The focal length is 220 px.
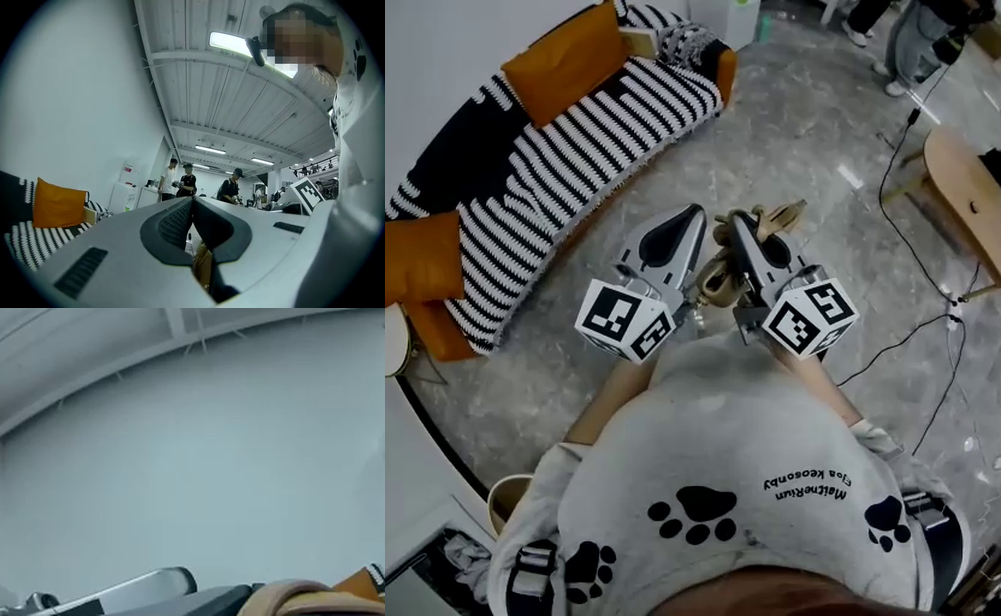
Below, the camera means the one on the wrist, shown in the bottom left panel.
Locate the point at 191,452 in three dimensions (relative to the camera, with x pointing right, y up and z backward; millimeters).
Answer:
(-6, 64, -1500)

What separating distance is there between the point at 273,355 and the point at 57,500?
6.620ft

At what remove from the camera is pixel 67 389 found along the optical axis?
1743 millimetres

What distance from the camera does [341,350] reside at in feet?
5.352

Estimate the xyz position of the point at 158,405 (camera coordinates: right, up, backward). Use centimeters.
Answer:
(-25.7, 41.7, -170.0)

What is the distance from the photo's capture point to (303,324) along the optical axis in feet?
5.996

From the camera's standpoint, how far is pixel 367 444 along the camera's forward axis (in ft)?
4.156

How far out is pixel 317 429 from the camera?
1.385m

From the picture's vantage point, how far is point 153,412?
1.687 m

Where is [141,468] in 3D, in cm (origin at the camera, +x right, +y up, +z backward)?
(-34.4, -4.3, -152.7)

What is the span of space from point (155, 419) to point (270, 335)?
127.3cm

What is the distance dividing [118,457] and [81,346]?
935 mm

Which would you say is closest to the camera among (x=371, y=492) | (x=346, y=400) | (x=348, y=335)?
(x=371, y=492)

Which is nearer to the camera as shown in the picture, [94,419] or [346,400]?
[346,400]

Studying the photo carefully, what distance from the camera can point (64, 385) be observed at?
1.708m

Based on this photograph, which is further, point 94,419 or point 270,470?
point 94,419

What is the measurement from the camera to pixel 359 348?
1.612 metres

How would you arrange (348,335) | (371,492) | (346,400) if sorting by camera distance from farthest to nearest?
(348,335) > (346,400) > (371,492)

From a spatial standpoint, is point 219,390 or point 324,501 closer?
point 324,501

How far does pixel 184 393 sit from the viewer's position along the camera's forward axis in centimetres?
169.9

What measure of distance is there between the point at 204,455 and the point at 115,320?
1.229 m

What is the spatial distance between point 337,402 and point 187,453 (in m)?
1.190

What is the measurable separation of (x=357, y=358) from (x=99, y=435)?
227.8 cm
